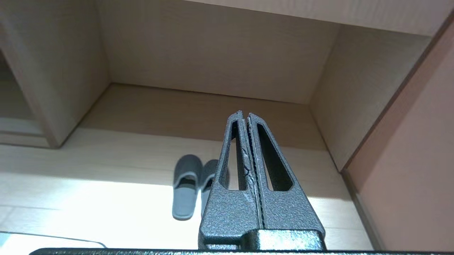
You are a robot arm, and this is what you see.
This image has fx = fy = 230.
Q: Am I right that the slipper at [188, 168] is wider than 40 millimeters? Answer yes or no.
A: yes
